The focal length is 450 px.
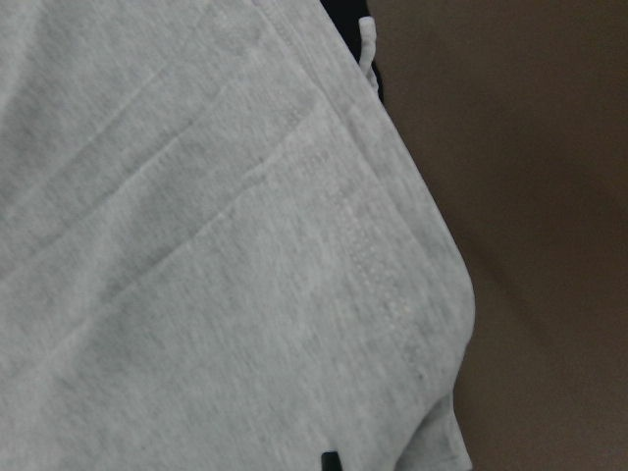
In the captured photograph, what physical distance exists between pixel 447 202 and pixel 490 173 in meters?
0.024

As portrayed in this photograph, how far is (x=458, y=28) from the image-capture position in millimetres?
215

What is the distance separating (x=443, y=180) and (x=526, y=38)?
0.247 feet

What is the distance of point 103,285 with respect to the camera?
219 millimetres

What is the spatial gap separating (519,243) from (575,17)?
4.24 inches

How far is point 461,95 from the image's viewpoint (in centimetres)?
21.6

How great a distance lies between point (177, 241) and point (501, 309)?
0.525 feet

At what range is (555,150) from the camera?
0.212 m

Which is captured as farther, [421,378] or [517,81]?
[517,81]

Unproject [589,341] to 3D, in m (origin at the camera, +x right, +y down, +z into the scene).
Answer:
(0.129, 0.051, 0.214)

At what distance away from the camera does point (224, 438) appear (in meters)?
0.198

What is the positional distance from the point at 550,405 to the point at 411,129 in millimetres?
148

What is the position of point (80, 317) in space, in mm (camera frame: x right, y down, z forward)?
(-113, 40, 218)

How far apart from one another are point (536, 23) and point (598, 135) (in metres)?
0.060

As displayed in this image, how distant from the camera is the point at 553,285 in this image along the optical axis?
0.215 metres

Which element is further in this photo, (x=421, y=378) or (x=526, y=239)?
(x=526, y=239)

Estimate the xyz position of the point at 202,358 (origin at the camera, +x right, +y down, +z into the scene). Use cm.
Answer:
(-5.2, 5.7, 20.9)

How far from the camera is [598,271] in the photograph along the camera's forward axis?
0.212 meters

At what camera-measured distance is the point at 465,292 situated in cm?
20.4

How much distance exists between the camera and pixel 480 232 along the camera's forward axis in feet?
0.715
